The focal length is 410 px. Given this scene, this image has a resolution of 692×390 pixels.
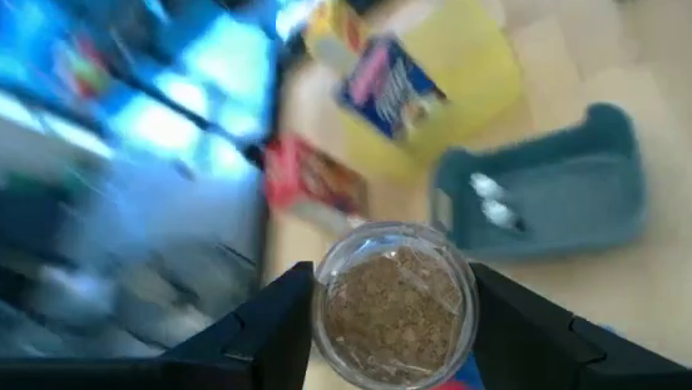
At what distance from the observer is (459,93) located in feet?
1.497

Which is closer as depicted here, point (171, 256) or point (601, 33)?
point (601, 33)

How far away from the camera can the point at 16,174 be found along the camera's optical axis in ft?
8.997

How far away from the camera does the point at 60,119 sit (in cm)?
285.5

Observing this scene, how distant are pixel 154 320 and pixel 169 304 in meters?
0.096

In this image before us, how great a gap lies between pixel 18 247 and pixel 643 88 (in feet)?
11.074

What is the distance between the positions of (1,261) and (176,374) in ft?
11.061

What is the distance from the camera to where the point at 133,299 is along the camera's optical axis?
168.4cm

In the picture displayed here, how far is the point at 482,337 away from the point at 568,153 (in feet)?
0.985

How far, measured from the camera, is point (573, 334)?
0.214 feet

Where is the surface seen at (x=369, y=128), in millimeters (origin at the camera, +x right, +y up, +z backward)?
(24, 67, -412)

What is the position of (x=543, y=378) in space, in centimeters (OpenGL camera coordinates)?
(3.3, -3.0, -6.5)

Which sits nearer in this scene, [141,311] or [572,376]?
[572,376]

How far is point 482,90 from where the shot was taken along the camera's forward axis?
1.425 ft

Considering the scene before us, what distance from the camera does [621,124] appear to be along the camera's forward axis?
287mm

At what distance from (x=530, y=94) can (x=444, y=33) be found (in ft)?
0.439

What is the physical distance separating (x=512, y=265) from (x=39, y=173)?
338.8cm

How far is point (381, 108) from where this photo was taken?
38.9 cm

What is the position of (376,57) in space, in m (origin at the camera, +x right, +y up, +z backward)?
(0.028, 0.125, -0.373)

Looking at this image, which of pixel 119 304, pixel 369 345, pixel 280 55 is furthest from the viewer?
pixel 119 304

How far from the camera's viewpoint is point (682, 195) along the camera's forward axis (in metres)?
0.285

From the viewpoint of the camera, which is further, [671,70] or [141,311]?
[141,311]

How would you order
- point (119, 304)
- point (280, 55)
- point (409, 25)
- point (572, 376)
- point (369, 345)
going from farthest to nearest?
point (119, 304), point (280, 55), point (409, 25), point (369, 345), point (572, 376)
